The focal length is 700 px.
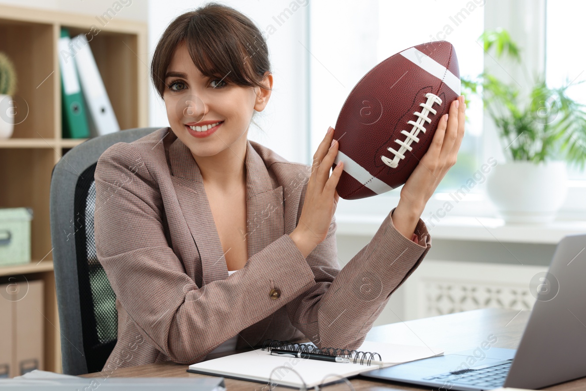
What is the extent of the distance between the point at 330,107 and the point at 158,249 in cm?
203

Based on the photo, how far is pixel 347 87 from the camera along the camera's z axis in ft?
9.78

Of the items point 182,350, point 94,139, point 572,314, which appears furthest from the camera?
point 94,139

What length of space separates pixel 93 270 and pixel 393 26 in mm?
1909

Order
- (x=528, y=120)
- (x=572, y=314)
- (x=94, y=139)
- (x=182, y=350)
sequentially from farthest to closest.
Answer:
(x=528, y=120) → (x=94, y=139) → (x=182, y=350) → (x=572, y=314)

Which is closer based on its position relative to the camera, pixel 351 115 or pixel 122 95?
pixel 351 115

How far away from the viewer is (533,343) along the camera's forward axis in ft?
2.58

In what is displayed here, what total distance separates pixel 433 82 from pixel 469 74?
154cm

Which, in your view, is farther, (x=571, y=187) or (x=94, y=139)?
(x=571, y=187)

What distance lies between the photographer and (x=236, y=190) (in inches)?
53.7

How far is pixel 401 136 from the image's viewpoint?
42.0 inches

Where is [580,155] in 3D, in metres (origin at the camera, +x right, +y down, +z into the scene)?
(0.93, -0.13, 2.28)

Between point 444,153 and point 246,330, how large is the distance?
0.44 meters

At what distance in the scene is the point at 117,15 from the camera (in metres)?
2.65

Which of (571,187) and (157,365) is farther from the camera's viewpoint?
(571,187)

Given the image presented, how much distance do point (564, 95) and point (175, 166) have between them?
1484 mm

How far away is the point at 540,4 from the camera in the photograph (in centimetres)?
244

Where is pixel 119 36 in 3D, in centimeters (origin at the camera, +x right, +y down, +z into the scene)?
(-66, -60, 264)

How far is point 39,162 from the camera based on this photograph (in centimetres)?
248

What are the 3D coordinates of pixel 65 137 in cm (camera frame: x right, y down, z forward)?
(-83, -21, 253)

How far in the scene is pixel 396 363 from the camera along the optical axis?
958 millimetres

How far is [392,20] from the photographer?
2.83 meters

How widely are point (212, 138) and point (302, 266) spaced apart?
0.30 metres
